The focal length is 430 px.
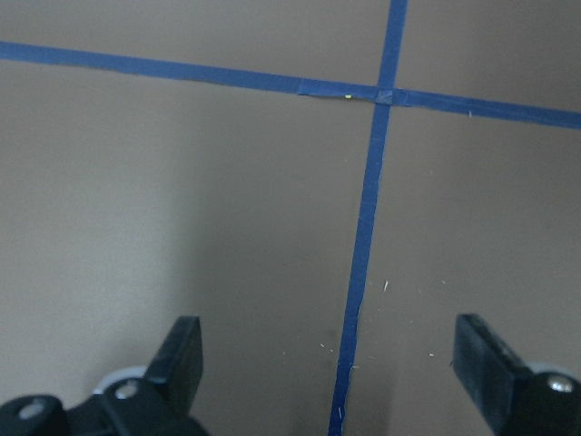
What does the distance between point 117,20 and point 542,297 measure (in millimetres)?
307

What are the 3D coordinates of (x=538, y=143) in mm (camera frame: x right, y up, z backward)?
(146, 44, -257)

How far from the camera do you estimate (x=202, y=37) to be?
0.816 feet

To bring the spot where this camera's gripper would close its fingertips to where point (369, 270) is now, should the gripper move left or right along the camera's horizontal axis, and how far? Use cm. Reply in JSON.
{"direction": "right", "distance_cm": 3.2}

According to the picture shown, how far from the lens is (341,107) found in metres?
0.25

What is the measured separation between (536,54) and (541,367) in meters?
0.19

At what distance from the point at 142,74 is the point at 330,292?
0.564 feet

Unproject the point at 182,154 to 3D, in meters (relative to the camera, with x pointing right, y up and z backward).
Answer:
(-0.069, 0.037, -0.254)

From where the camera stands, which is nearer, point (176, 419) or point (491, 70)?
point (176, 419)

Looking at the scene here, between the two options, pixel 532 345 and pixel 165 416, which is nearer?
pixel 165 416

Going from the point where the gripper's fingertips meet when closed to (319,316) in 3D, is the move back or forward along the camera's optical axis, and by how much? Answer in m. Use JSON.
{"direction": "forward", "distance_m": 0.104}

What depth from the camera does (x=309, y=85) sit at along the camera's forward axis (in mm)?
252

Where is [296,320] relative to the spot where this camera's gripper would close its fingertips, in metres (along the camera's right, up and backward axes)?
(-0.012, -0.025, -0.104)

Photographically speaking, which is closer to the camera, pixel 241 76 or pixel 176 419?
pixel 176 419

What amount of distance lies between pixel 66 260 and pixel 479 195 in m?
0.26

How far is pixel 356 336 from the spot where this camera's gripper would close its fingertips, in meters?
0.11

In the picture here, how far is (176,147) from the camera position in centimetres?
25.4

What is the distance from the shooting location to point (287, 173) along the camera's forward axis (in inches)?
10.08

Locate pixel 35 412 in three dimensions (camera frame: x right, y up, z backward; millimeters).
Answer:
(-56, -42, -90)

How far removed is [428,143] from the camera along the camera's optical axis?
0.26 metres

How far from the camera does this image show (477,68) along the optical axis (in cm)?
25.3

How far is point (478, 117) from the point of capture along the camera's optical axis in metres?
0.26

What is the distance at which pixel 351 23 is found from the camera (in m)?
0.25

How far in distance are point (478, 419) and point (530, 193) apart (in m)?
0.15

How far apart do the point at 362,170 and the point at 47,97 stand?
0.630 ft
